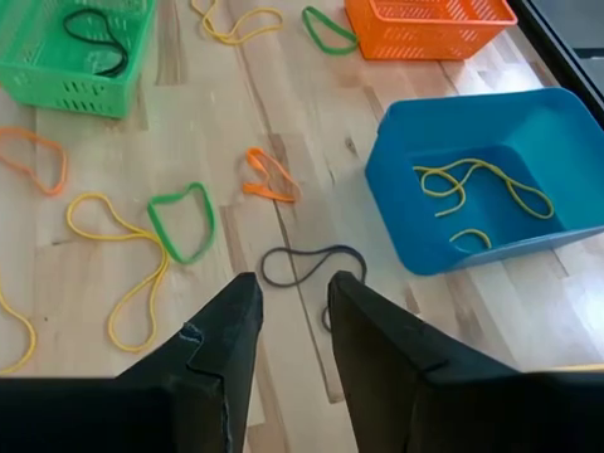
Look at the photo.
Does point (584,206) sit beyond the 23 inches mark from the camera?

no

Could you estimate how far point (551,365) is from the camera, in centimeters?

32

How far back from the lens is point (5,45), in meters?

0.30

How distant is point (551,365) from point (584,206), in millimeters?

138

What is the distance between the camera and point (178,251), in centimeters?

29

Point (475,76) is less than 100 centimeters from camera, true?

yes

